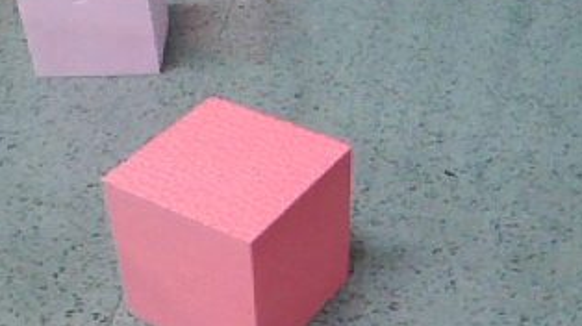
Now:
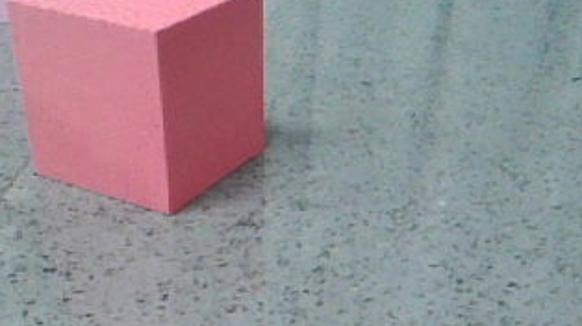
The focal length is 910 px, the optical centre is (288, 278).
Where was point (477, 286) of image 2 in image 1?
out of view
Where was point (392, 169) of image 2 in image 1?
[475, 311]
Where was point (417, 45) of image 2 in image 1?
[503, 109]
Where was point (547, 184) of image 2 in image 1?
out of view
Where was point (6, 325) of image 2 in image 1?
out of view
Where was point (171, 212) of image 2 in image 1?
out of view
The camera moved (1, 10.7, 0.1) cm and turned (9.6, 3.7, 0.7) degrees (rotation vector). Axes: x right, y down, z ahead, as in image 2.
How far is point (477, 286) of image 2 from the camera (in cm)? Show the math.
Match in image 1: out of view, so can't triangulate
Depth by eye ≈ 26.6 cm
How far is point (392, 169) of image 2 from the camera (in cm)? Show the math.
Match in image 1: (475, 311)
Lens distortion: small
With the camera's turn undone = (475, 311) rotated by (-9.6, -3.7, -0.7) degrees = (419, 463)
Disparity in y = 463 - 169 = 294 px
Pixels from centre = 463 - 278 = 185 px
Depth = (focal length * move down - pixels from centre * move ahead) / disparity = (910 * 10.7 - 185 * 0.1) / 294 = (9737 - 18.5) / 294 = 9718.5 / 294 = 33.1 cm
